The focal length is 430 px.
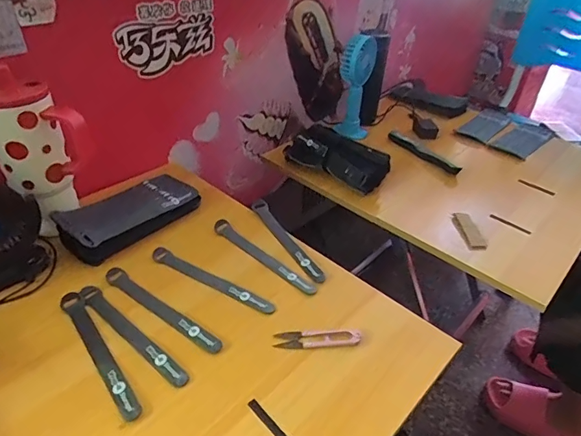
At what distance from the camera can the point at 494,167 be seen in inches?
44.27

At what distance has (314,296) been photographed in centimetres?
57.0

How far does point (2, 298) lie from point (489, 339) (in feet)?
4.388

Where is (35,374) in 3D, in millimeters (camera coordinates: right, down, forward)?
(-277, 169, 468)

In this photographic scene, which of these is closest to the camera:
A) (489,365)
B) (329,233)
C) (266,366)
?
(266,366)

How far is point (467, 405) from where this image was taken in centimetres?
109.9

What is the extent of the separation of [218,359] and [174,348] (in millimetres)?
52

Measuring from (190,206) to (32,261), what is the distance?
0.231 meters

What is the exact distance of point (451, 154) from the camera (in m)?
1.102

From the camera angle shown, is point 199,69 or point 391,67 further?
point 391,67

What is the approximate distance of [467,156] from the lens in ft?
3.595

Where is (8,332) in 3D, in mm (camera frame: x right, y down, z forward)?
(-330, 134, 504)

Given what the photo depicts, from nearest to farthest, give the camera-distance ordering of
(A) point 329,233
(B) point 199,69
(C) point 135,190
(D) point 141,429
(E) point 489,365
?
(D) point 141,429, (C) point 135,190, (B) point 199,69, (E) point 489,365, (A) point 329,233

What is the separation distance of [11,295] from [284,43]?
2.117 feet

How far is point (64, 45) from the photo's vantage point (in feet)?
1.971

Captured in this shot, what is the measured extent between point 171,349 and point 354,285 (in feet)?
0.824

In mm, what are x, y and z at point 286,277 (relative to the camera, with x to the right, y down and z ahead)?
(-6, 82, 597)

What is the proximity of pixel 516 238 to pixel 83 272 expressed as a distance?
3.437 feet

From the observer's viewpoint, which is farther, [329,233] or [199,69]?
[329,233]

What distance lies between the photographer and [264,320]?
53.5 cm

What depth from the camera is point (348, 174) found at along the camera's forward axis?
2.711ft

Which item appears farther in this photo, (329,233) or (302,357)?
(329,233)

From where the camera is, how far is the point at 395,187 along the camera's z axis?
1195mm
